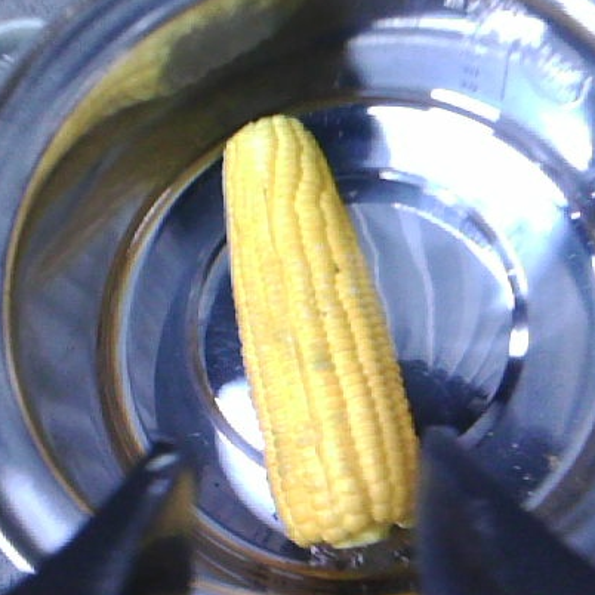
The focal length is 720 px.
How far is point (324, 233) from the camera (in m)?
0.249
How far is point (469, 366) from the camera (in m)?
0.279
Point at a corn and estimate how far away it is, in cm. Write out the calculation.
Pixel: (318, 391)
Endpoints: (241, 346), (385, 316)
Apparent size = √((385 − 241)² + (346 − 316)²) = 147 px
Real size ≈ 4.8 cm
Depth = focal length × real size / apparent size = 720 × 4.8 / 147 = 23.5 cm
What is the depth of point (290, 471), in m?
0.215
